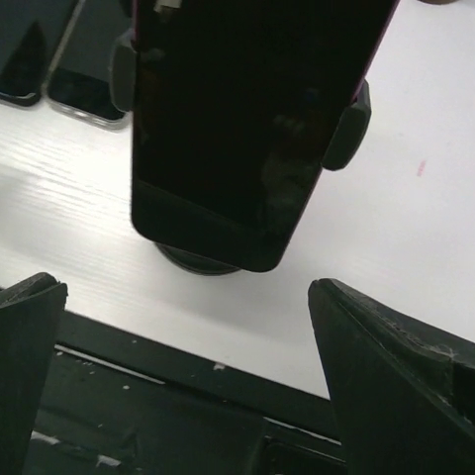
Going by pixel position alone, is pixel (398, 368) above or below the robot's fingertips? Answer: Pixel (398, 368) appears below the robot's fingertips in the photo.
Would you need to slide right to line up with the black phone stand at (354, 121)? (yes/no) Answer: yes
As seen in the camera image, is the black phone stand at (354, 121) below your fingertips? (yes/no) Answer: No.
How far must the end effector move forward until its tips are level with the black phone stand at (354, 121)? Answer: Depth-wise, along the approach, the black phone stand at (354, 121) lies in front of the fingers by 1.4 inches.
